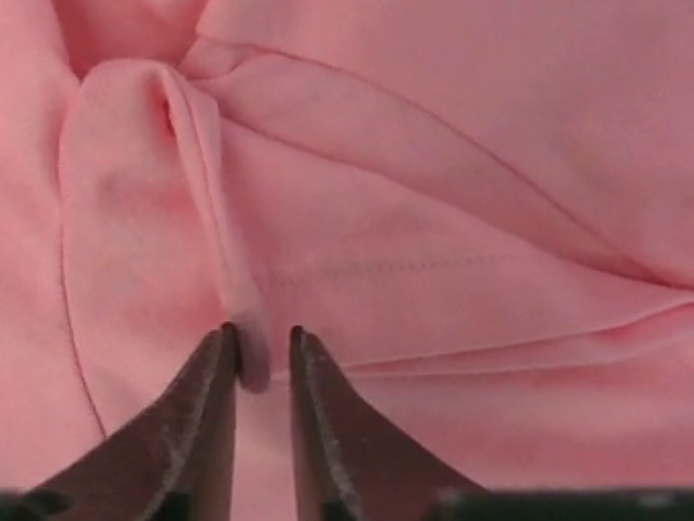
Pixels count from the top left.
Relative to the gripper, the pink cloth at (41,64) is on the left.
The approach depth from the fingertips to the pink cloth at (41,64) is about 3.8 centimeters.
